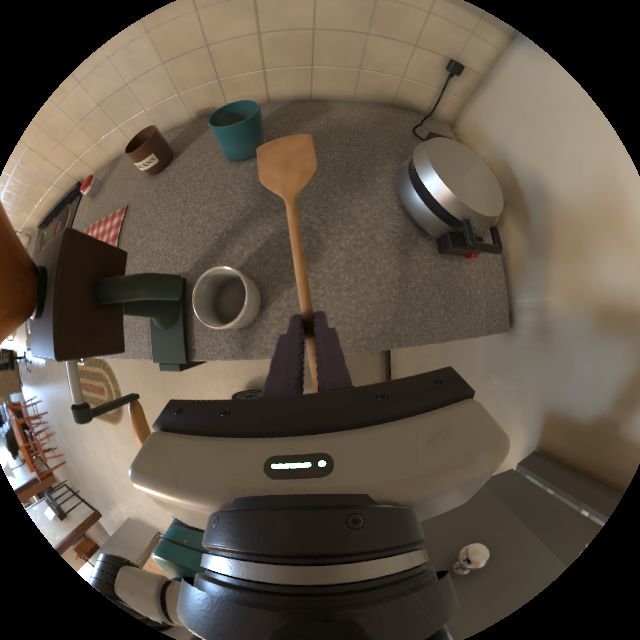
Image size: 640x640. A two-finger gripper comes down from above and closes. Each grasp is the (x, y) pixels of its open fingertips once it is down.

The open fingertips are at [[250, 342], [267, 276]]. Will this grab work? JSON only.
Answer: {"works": false, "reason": "slips"}

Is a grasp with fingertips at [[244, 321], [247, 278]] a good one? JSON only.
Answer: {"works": false, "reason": "too_narrow"}

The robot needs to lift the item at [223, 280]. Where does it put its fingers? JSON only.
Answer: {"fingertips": [[229, 330], [247, 275]]}

